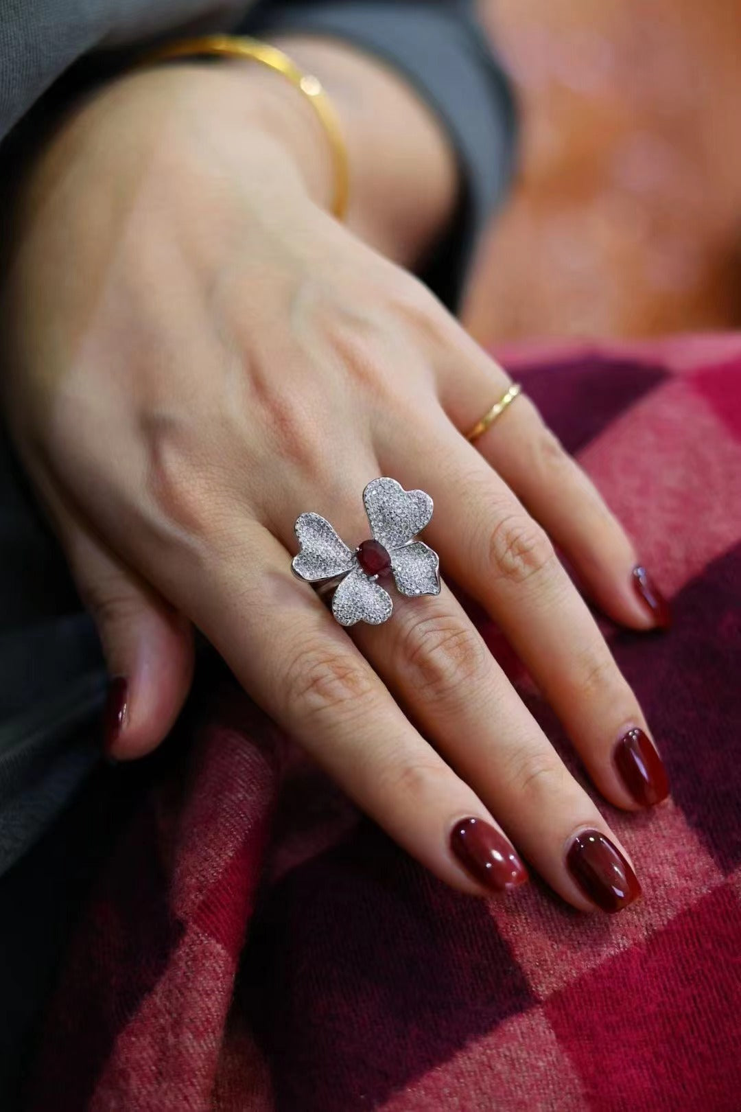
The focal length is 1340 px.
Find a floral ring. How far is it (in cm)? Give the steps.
Pixel: (370, 555)
Endpoints: (318, 587), (431, 516)
Span in the image = √((431 - 318)² + (587 - 516)²) = 133 px
True span ≈ 2.2 cm
Depth = focal length × true span / span in the image = 1340 × 2.2 / 133 = 22.2 cm
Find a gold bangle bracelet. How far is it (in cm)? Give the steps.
Pixel: (288, 73)
Endpoints: (206, 35), (348, 159)
Span in the image = √((348 - 206)² + (159 - 35)²) = 189 px
True span ≈ 4.4 cm
Depth = focal length × true span / span in the image = 1340 × 4.4 / 189 = 31.2 cm
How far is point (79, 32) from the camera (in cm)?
25.8
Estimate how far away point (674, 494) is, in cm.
25.1
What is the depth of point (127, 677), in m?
0.23
